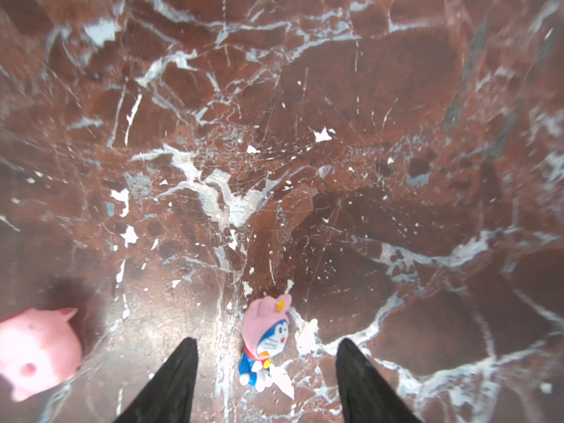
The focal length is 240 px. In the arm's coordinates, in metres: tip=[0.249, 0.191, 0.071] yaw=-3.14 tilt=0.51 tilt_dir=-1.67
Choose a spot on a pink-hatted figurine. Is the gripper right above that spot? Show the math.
Pink-hatted figurine: pixel (265, 340)
Where the gripper would land: (256, 305)
Gap right in the image: about 0.005 m
Gap up in the image: about -0.015 m
Image right, in the arm's axes = (cos(yaw), sin(yaw)) = (cos(-3.14), sin(-3.14)) = (-1.000, -0.002)
Image up, in the arm's axes = (-sin(yaw), cos(yaw)) = (0.002, -1.000)
Move = gap right * image right + gap up * image up = 0.005 * (-1.000, -0.002) + (-0.015) * (0.002, -1.000) = (-0.005, 0.015) m
New position = tip + move = (0.249, 0.191) + (-0.005, 0.015) = (0.244, 0.206) m
Distance to move = sqrt((-0.005)^2 + 0.015^2) = 0.016 m
Lined up (within 0.02 m)? 0.016 < 0.02, so yes
